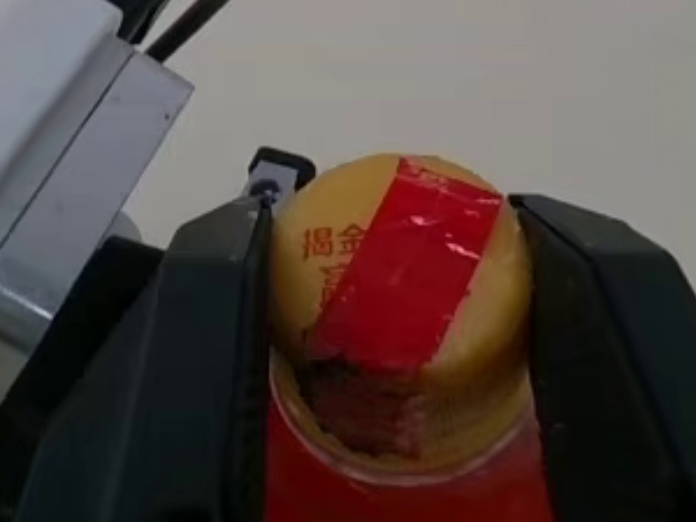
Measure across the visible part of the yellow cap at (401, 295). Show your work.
True size ≈ 3.2 cm
Opposite edges: (401, 156), (401, 472)
Apparent size = 472 - 156 = 316 px
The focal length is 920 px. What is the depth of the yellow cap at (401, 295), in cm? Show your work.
Distance = focal length * true size / apparent size = 920 * 3.2 / 316 = 9.3 cm
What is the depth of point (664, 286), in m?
0.073
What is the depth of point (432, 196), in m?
0.089
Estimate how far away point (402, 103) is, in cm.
34.4
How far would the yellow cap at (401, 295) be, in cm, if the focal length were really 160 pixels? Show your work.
Distance = focal length * true size / apparent size = 160 * 3.2 / 316 = 1.6 cm
